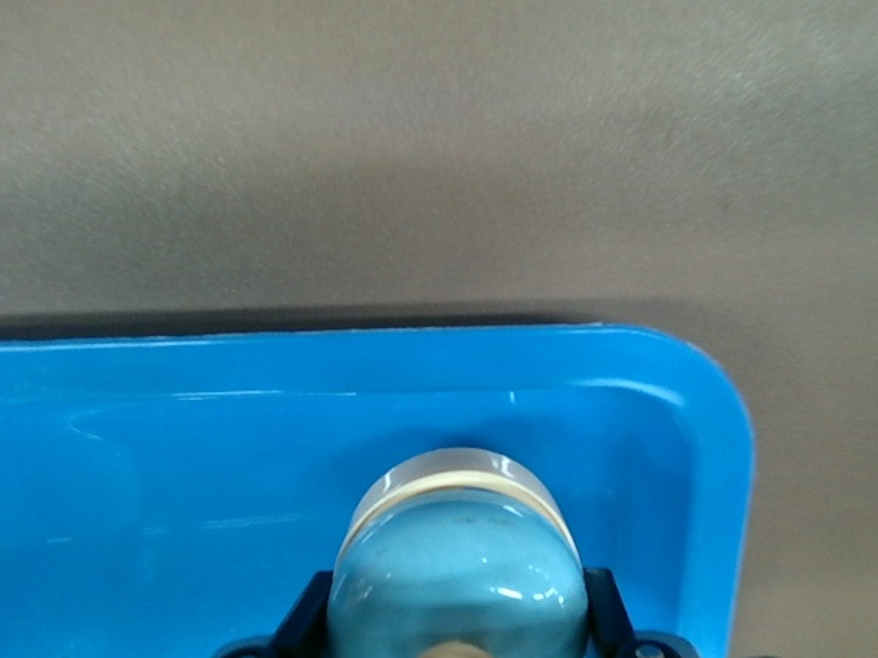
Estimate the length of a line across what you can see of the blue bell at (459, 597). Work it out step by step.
Actual size ≈ 5.5 cm
Edges: (329, 597), (587, 597)
Apparent size = 587 - 329 = 258 px
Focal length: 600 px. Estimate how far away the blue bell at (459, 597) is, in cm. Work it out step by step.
Distance from the camera = focal length × actual size / apparent size = 600 × 5.5 / 258 = 12.8 cm
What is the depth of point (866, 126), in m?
0.145
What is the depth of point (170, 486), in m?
0.171
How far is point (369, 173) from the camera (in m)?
0.145
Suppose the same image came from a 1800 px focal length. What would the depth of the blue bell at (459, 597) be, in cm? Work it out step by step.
Distance from the camera = focal length × actual size / apparent size = 1800 × 5.5 / 258 = 38.4 cm
